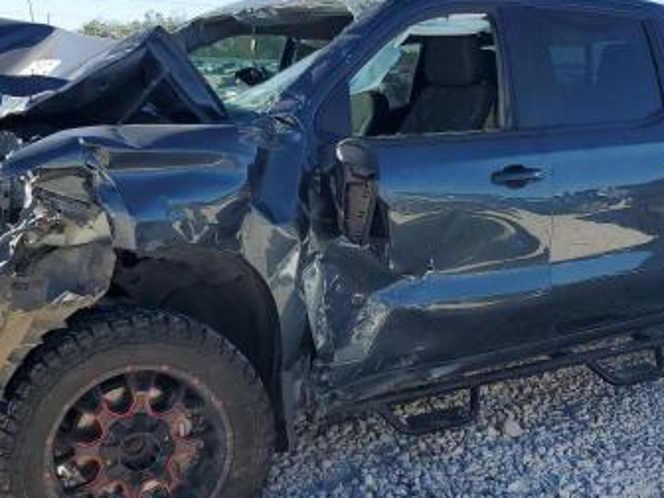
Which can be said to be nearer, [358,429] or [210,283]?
[210,283]

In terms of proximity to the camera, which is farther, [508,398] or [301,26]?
[508,398]

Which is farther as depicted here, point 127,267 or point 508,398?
point 508,398

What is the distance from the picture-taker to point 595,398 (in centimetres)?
471

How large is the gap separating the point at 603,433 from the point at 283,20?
2.37 m

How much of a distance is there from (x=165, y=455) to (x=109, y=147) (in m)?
1.01

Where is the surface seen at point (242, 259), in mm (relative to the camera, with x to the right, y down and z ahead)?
(-294, 37, 3065)

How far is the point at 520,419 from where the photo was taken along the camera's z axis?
14.4ft

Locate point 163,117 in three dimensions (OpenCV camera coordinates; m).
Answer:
(-0.58, -0.45, 3.24)

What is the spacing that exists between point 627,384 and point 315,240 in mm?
1845

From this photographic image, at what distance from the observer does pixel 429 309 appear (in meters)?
3.49

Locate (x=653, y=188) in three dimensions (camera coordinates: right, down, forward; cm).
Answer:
(142, -27, 409)

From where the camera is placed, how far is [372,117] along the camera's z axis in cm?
377

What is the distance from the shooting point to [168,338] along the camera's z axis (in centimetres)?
296

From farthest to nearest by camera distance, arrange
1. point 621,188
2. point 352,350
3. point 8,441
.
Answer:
point 621,188, point 352,350, point 8,441

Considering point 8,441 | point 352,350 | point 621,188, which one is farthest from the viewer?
point 621,188

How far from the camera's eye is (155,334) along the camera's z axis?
294 cm

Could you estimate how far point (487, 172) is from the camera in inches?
140

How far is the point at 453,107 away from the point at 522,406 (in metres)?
1.59

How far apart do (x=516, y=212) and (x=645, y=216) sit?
789 mm

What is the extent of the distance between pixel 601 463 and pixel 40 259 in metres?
2.54

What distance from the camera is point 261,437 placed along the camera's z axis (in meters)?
3.16

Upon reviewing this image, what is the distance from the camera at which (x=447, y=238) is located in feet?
11.4
